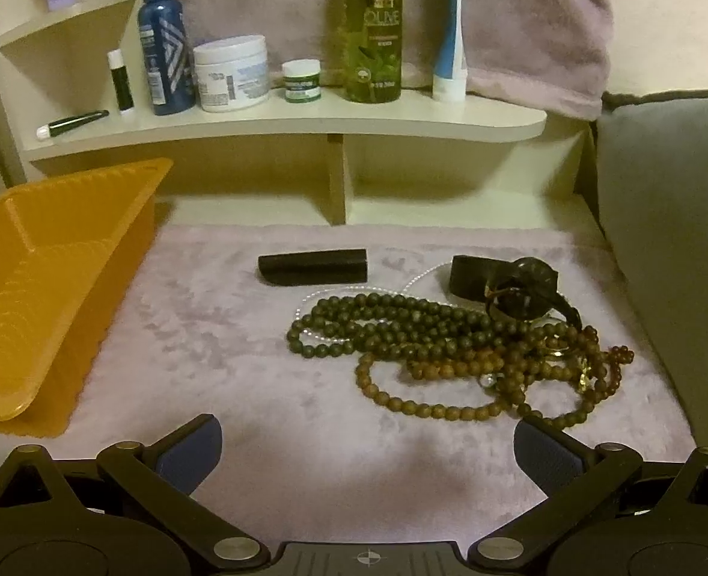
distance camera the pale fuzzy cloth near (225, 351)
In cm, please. Approximately 27.1 centimetres.
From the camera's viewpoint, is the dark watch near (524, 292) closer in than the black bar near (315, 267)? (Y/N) Y
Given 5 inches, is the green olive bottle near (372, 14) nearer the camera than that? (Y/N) N
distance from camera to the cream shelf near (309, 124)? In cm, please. Depth: 32.3 centimetres.
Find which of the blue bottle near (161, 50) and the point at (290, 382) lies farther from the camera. The blue bottle near (161, 50) is farther.
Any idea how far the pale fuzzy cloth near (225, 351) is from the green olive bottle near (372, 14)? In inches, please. Looks like 10.3 inches.
